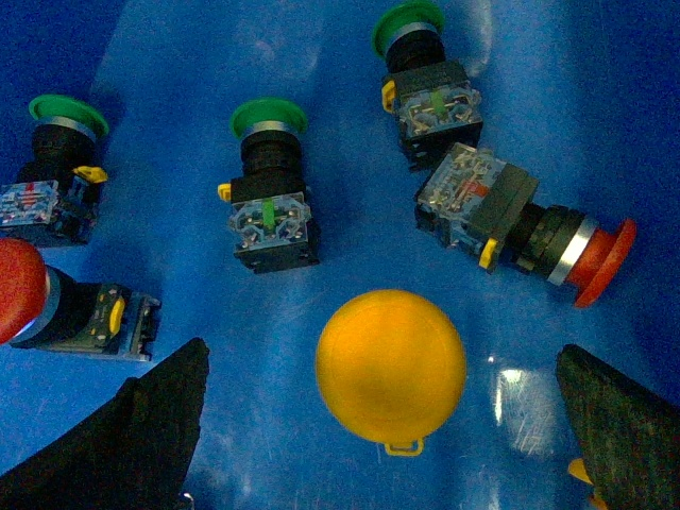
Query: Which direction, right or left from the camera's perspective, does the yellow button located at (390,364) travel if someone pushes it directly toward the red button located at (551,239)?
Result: right
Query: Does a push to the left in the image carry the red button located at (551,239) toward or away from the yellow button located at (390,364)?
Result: toward
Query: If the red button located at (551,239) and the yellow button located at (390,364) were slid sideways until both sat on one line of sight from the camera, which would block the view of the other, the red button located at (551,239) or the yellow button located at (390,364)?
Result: the yellow button
